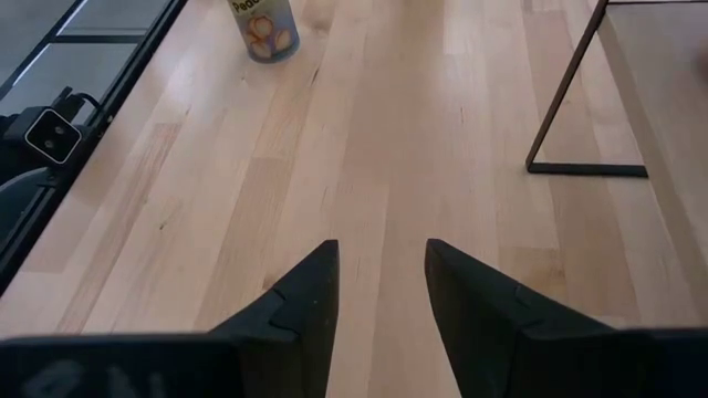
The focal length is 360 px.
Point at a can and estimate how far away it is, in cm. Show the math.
Pixel: (277, 31)
Opposite edges: (241, 34), (293, 19)
Size in pixels = sqrt((293 - 241)^2 + (34 - 19)^2) = 54 px
Real size: about 6.3 cm
Depth = focal length * real size / size in pixels = 360 * 6.3 / 54 = 42.0 cm
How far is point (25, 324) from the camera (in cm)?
30.3
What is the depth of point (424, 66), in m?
0.408
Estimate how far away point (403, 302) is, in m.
0.280
